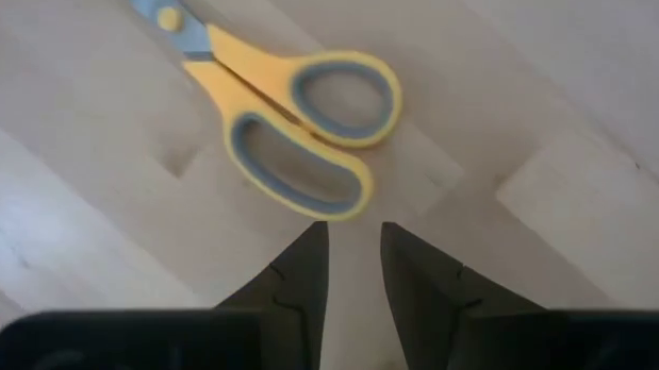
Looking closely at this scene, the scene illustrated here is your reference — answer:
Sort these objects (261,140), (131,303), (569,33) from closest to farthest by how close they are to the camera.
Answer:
1. (569,33)
2. (261,140)
3. (131,303)

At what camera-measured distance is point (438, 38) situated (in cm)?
13.7

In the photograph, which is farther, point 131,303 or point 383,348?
point 131,303

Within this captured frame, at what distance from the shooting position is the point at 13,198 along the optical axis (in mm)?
203

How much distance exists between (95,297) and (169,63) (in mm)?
151

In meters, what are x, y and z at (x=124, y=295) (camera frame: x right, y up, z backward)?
(-0.123, -0.066, -0.203)

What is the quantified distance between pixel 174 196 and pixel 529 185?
16.9 centimetres

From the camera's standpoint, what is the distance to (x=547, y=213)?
14.5 cm

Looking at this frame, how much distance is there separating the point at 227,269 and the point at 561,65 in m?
0.178

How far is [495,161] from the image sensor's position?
14.4cm

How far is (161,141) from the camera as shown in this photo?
17.3 centimetres

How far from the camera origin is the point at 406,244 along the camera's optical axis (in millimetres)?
88

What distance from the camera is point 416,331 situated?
0.269ft

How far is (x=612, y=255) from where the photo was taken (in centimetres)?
14.4

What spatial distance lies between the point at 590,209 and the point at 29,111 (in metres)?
0.280

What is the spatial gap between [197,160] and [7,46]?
4.67 inches

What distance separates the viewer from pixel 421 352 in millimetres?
81

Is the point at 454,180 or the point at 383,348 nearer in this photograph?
the point at 454,180

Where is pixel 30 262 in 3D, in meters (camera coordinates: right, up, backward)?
(-0.187, -0.048, -0.213)

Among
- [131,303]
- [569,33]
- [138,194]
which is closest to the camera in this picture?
[569,33]

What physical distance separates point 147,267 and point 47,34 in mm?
131

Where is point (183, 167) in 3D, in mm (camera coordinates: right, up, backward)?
(-74, 9, -174)

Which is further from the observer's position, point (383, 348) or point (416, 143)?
point (383, 348)
